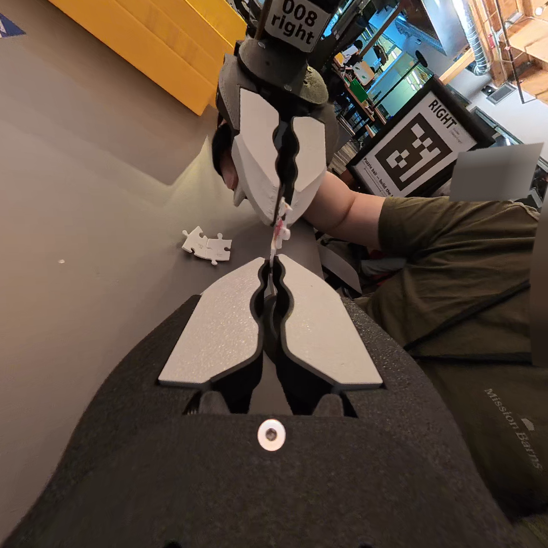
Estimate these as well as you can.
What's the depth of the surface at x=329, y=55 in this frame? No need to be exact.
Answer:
1.40 metres
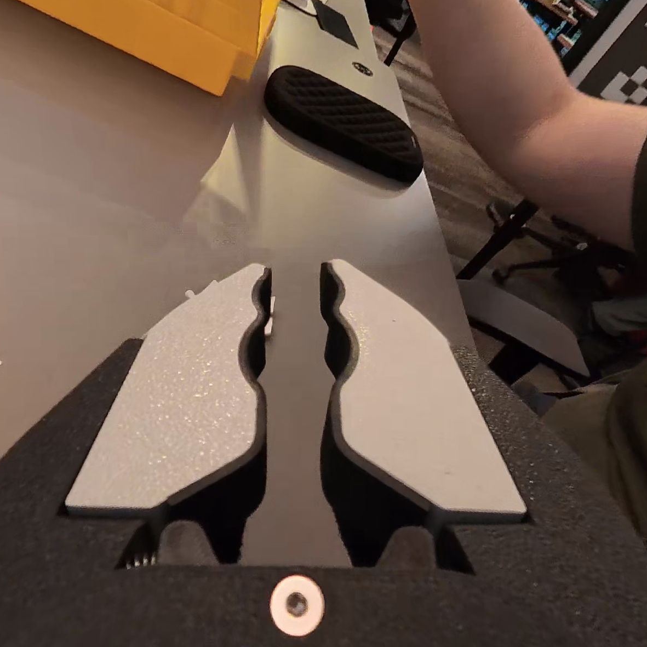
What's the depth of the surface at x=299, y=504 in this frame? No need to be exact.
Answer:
0.21 metres
